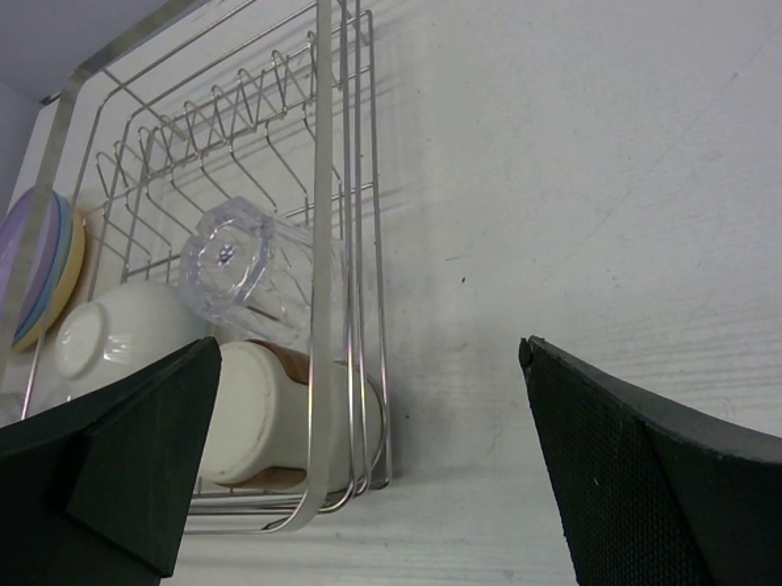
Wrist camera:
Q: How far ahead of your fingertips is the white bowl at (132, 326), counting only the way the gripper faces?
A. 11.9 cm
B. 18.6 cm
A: A
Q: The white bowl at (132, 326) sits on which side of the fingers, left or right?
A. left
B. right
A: A
